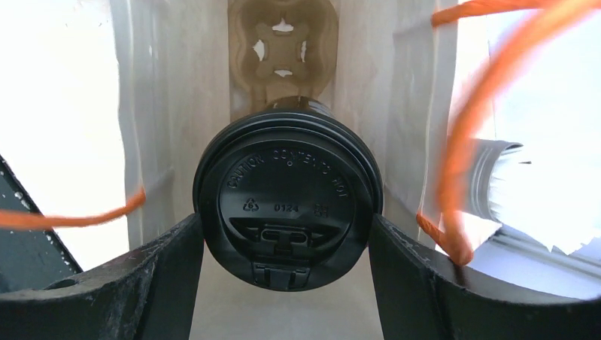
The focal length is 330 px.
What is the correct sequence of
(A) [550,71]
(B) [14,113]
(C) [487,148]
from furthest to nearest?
(A) [550,71]
(C) [487,148]
(B) [14,113]

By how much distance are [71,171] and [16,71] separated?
0.301ft

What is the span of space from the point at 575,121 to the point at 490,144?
299 mm

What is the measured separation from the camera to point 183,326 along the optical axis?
112mm

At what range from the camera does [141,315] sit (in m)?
0.080

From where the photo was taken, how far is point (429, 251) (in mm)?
100

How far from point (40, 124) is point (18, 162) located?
1.47 inches

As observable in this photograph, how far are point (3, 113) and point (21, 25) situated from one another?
0.245 ft

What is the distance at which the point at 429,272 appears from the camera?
83mm

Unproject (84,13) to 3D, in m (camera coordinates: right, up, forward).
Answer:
(-0.190, 0.137, 0.282)

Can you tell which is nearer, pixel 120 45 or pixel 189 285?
pixel 189 285

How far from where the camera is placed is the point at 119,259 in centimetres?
9.2

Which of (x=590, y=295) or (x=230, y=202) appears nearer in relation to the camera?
(x=230, y=202)

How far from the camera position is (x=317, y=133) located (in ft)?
0.431

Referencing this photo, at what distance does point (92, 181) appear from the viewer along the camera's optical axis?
0.308m

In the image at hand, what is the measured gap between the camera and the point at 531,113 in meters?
0.620

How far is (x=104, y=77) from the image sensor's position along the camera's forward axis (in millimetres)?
299

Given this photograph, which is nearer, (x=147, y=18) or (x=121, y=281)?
(x=121, y=281)

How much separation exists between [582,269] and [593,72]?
0.387 metres

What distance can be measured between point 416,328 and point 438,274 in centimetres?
2.1

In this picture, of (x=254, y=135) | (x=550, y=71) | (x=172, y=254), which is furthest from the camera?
(x=550, y=71)

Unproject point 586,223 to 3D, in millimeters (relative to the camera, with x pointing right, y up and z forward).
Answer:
(316, -59, 358)

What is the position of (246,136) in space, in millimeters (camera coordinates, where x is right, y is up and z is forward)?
(-22, 14, 132)
